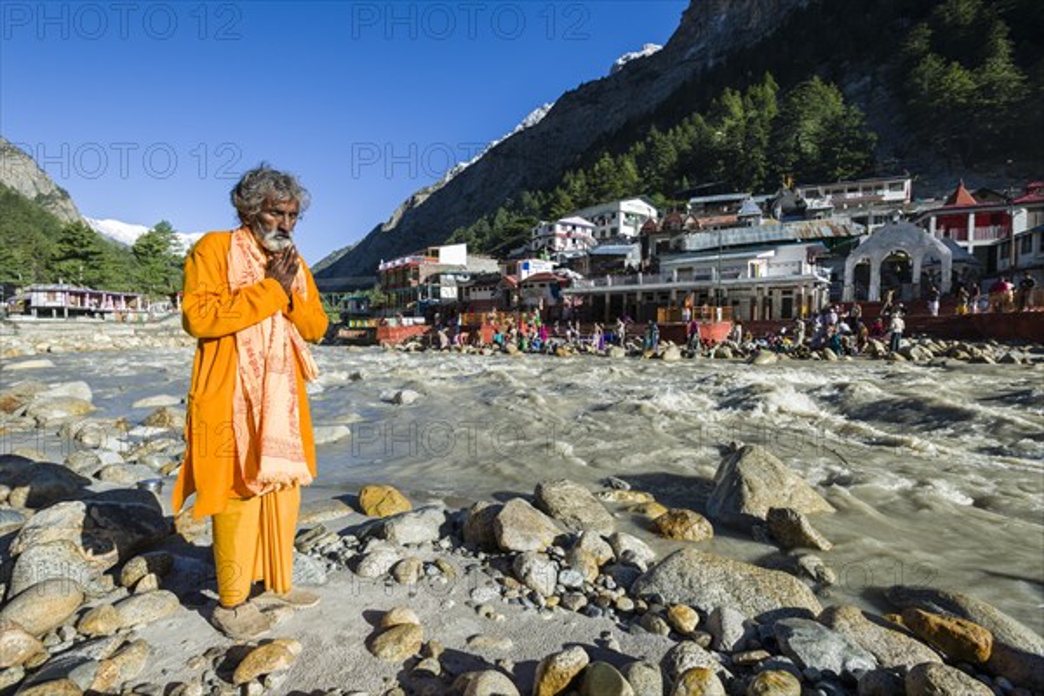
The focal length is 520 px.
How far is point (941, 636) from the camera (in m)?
2.273
